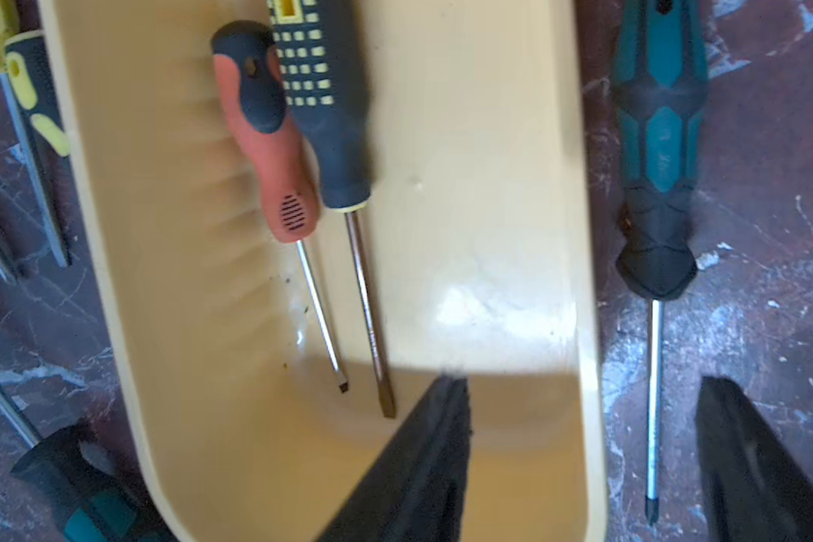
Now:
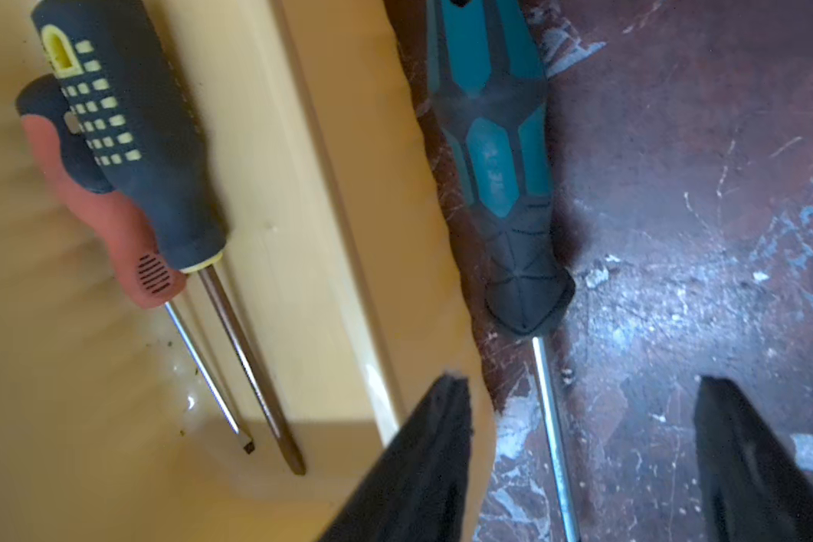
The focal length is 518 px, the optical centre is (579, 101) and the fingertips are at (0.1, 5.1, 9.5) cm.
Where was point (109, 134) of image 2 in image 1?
[310, 79]
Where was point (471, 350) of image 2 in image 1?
[592, 310]
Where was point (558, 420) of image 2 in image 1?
[657, 385]
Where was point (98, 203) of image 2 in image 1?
[260, 141]
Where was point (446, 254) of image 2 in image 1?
[588, 223]
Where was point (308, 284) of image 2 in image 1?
[439, 238]
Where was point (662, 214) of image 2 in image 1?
[774, 211]
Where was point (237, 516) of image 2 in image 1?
[324, 452]
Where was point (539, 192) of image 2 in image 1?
[691, 176]
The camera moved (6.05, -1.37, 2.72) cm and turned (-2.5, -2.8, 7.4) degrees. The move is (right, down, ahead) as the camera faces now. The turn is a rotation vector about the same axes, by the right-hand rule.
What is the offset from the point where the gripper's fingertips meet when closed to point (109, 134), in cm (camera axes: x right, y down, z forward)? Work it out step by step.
In image 1: (310, 79)
Lens distortion: small
Without the rotation = (310, 79) rotated by (2.5, 2.8, -7.4) degrees = (339, 90)
Shift in x = 339 - 109 = 230 px
Pixels from centre = 339 - 579 = -240 px
Depth = (focal length * move right - pixels from centre * move ahead) / shift = (518 * 6.05 - (-240) * 2.72) / 230 = (3133.9 - (-652.8)) / 230 = 3786.7 / 230 = 16.5 cm
Right of the camera = (x - centre x) * depth / focal length = (109 - 579) * 16.5 / 518 = -15.0 cm
Down from the camera = (y - centre y) * depth / focal length = (134 - 101) * 16.5 / 518 = 1.1 cm
Offset = (right, down, depth) - fingertips = (-15.0, 1.1, 16.5) - (0.1, 5.1, 9.5) = (-15.1, -4.0, 7.0) cm
If I closed now, would that point be between the fingertips? no
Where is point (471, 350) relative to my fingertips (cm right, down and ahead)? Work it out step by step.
In image 1: (592, 310)
Lens distortion: small
Without the rotation = (592, 310) rotated by (2.5, 2.8, -7.4) degrees = (642, 280)
Shift in x = 642 - 471 = 171 px
Pixels from centre = 642 - 579 = 63 px
Depth = (focal length * move right - pixels from centre * move ahead) / shift = (518 * 6.05 - 63 * 2.72) / 171 = (3133.9 - 171.36) / 171 = 2962.54 / 171 = 17.3 cm
Right of the camera: about -3.6 cm
Down from the camera: about 7.8 cm
Offset = (right, down, depth) - fingertips = (-3.6, 7.8, 17.3) - (0.1, 5.1, 9.5) = (-3.7, 2.7, 7.8) cm
If I closed now, would that point be between the fingertips? no
